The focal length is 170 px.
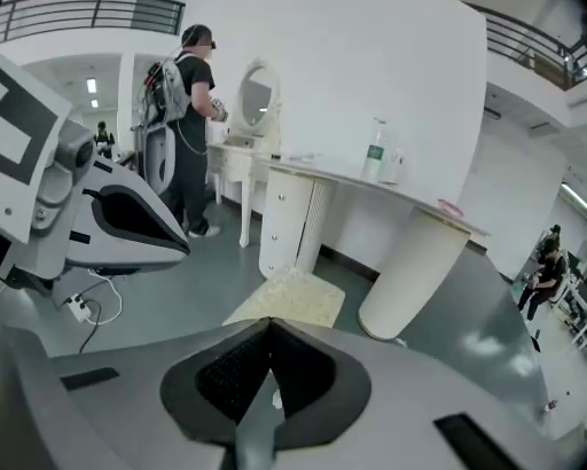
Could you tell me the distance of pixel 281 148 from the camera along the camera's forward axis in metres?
1.330

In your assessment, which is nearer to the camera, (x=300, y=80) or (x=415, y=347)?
(x=415, y=347)

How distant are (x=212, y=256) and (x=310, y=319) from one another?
3.437ft

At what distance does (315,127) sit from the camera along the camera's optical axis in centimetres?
110.7

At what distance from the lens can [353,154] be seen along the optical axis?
1028mm

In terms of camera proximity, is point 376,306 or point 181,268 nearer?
point 376,306

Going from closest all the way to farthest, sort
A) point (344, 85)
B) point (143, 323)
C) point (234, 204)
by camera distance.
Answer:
point (143, 323), point (344, 85), point (234, 204)

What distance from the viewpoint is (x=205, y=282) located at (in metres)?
1.031

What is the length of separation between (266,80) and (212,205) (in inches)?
59.40

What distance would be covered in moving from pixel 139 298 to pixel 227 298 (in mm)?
578

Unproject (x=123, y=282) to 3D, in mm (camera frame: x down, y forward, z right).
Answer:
(332, 838, -1161)

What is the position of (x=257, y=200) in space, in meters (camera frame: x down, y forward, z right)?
(-0.374, 1.784, -0.380)

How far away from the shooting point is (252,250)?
1399 millimetres

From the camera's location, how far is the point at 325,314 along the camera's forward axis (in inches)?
18.97

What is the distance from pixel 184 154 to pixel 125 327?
3.788 ft

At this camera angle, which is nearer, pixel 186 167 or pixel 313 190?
pixel 313 190

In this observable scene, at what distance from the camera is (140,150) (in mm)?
1700

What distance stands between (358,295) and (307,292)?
32.28 inches

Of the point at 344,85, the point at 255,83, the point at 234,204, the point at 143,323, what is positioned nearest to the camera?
the point at 143,323

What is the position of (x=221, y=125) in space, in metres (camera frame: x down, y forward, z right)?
(-1.241, 1.649, -0.779)

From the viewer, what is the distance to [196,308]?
858 millimetres

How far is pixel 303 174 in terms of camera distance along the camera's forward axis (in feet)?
2.434

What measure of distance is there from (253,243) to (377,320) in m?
1.095
